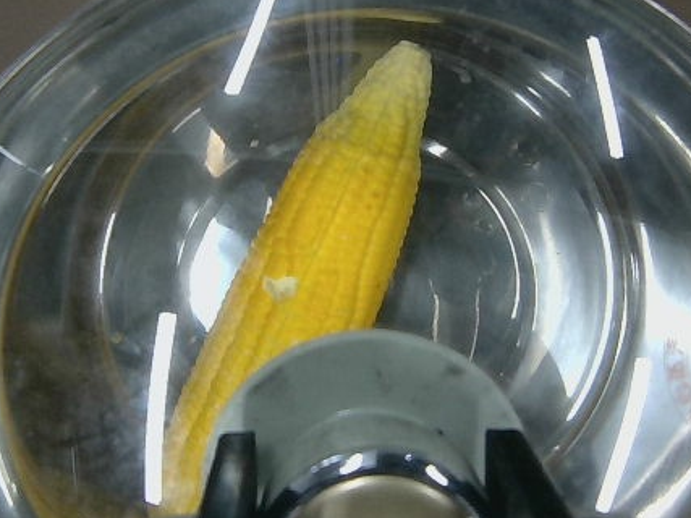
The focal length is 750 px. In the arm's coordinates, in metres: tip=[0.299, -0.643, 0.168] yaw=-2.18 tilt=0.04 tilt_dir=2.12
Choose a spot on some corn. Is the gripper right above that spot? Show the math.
Corn: at (313, 280)
Where the gripper would land: (371, 476)
Offset right in the image: about -0.013 m
Offset up in the image: about 0.026 m
Image right, in the arm's axes = (cos(yaw), sin(yaw)) = (cos(-2.18), sin(-2.18)) = (-0.572, -0.820)
Image up, in the arm's axes = (-sin(yaw), cos(yaw)) = (0.820, -0.572)
Move = offset right * image right + offset up * image up = -0.013 * (-0.572, -0.820) + 0.026 * (0.820, -0.572) = (0.029, -0.004) m
New position = tip + move = (0.299, -0.643) + (0.029, -0.004) = (0.328, -0.647) m
Distance to move = sqrt(0.029^2 + (-0.004)^2) = 0.029 m
Lined up (within 0.02 m)? 0.029 >= 0.02, so no
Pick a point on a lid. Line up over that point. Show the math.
Lid: at (601, 233)
Where the gripper would land: (371, 476)
Offset right in the image: about 0.083 m
Offset up in the image: about 0.035 m
Image right, in the arm's axes = (cos(yaw), sin(yaw)) = (cos(-2.18), sin(-2.18)) = (-0.572, -0.820)
Image up, in the arm's axes = (-sin(yaw), cos(yaw)) = (0.820, -0.572)
Move = offset right * image right + offset up * image up = 0.083 * (-0.572, -0.820) + 0.035 * (0.820, -0.572) = (-0.019, -0.088) m
New position = tip + move = (0.299, -0.643) + (-0.019, -0.088) = (0.280, -0.731) m
Distance to move = sqrt((-0.019)^2 + (-0.088)^2) = 0.090 m
Lined up to begin with (within 0.02 m)? 0.090 >= 0.02, so no
